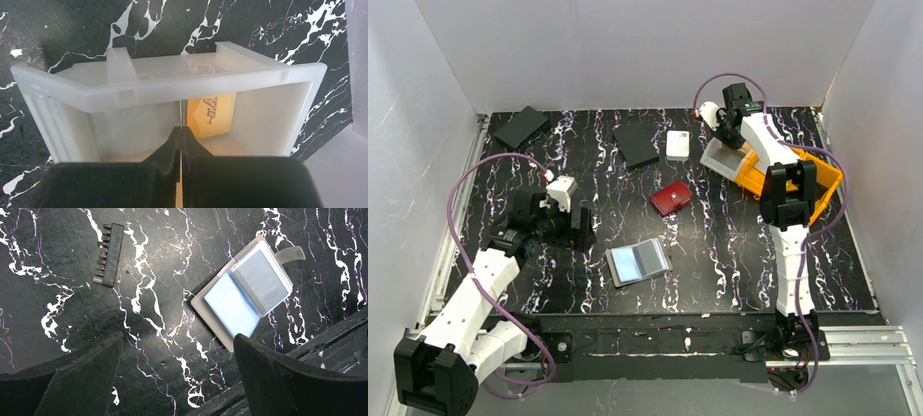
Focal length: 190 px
I want to know how far the spot at [100, 49] is from the camera. Use meters.
About 0.139 m.
What's the z-distance of the translucent white plastic bin at [165, 87] from the camera, in meters?
About 0.088 m.
Tell me the distance from the camera to the spot at [4, 102]. Use meters.
About 0.134 m.
distance camera the spot at [54, 28]
Use meters.
About 0.123 m.
For my depth test, please say which of the spot at [86, 26] and the spot at [31, 167] is the farther object.
The spot at [31, 167].
distance camera the orange card marked VIP at [213, 114]
Use meters.
About 0.199 m.
What's the extra depth of the spot at [194, 132] beyond the spot at [211, 60], in meters?
About 0.049 m.
